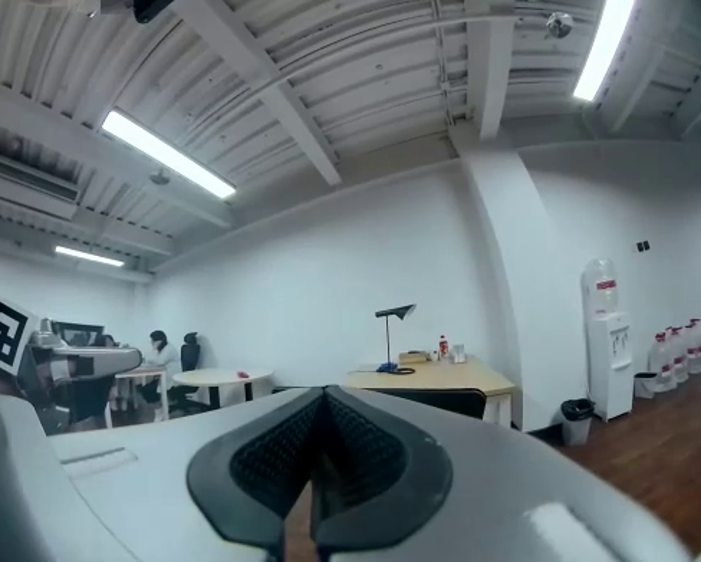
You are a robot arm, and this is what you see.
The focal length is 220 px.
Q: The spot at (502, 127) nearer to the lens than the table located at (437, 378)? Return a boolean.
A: false
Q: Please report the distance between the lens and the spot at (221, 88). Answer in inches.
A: 50.3 inches
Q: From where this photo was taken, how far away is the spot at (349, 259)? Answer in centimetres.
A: 233.1 centimetres
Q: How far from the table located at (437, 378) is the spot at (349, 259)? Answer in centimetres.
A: 148.2 centimetres
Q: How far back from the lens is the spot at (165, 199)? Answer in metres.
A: 2.054 metres
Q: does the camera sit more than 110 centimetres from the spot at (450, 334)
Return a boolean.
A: true
